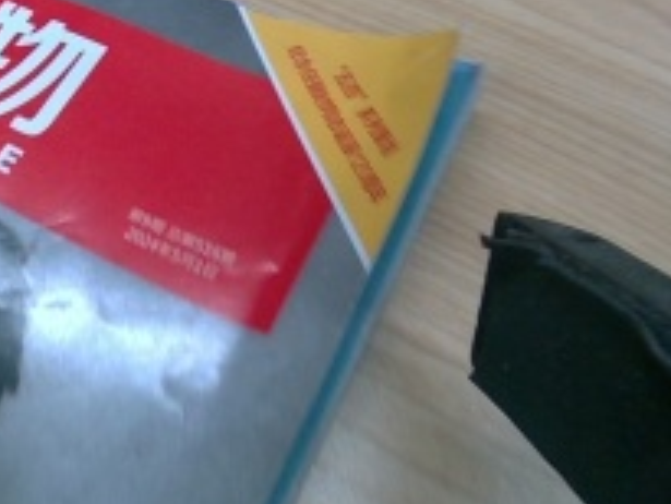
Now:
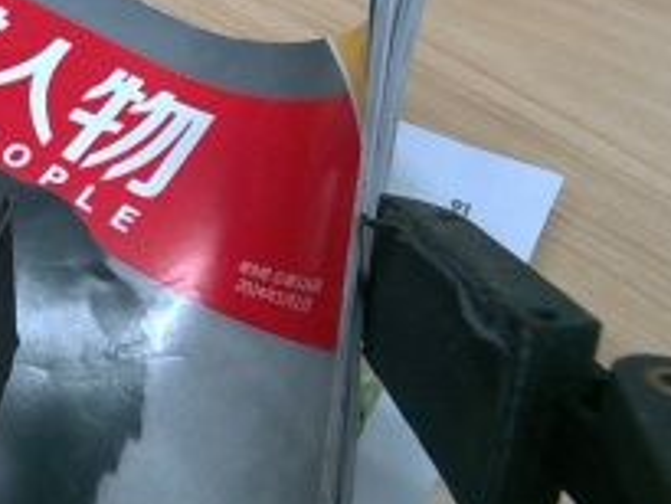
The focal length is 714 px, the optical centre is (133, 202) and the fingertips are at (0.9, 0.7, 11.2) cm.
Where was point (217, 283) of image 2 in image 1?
[105, 229]
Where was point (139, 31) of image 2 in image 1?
out of view
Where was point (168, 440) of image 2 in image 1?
[47, 393]
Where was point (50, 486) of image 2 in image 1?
out of view
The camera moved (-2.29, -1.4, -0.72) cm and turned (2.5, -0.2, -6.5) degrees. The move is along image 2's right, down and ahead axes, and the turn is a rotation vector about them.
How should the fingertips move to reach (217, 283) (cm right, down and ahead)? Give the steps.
In image 1: (105, 229)
Lens distortion: small
Without the rotation = (105, 229) rotated by (-2.5, 0.2, 6.5) degrees = (103, 257)
Disparity in x = 103 − 217 = -114 px
Pixels from centre = 103 − 133 = -30 px
Depth = (focal length × move right − pixels from centre × move ahead) / disparity = (714 × (-2.29) − (-30) × (-0.72)) / (-114) = (-1635.06 − 21.6) / (-114) = -1656.66 / (-114) = 14.5 cm
Right of the camera = (x − centre x) × depth / focal length = (217 − 133) × 14.5 / 714 = 1.7 cm
Down from the camera = (y − centre y) × depth / focal length = (283 − 202) × 14.5 / 714 = 1.6 cm
Offset = (right, down, depth) − fingertips = (1.7, 1.6, 14.5) − (0.9, 0.7, 11.2) = (0.8, 0.9, 3.3) cm
Between the fingers? no
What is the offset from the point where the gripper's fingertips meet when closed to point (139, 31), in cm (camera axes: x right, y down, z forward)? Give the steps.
In image 1: out of view, so can't triangulate
Estimated depth ≈ 18.6 cm
Right of the camera = (x − centre x) × depth / focal length = (139 − 133) × 18.6 / 714 = 0.2 cm
Down from the camera = (y − centre y) × depth / focal length = (31 − 202) × 18.6 / 714 = -4.5 cm
Offset = (right, down, depth) − fingertips = (0.2, -4.5, 18.6) − (0.9, 0.7, 11.2) = (-0.7, -5.2, 7.4) cm
Between the fingers? no
